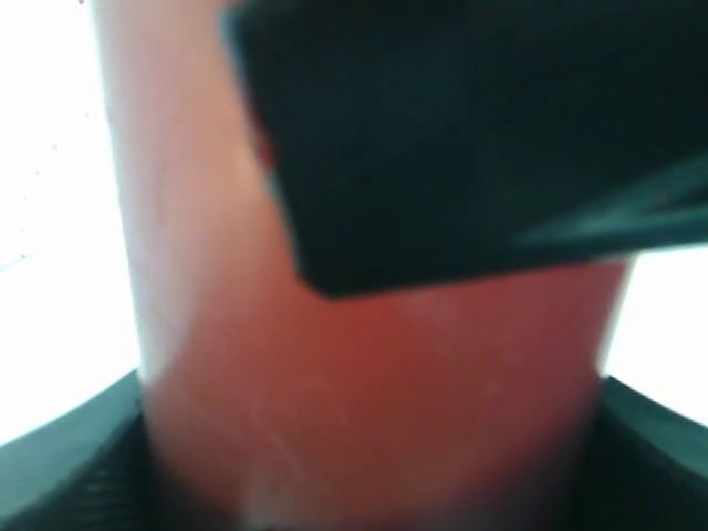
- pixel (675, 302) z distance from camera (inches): 16.2
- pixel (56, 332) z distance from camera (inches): 18.3
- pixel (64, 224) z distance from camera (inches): 21.3
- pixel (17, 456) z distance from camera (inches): 2.8
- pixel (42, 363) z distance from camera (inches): 17.4
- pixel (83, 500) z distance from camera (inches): 2.7
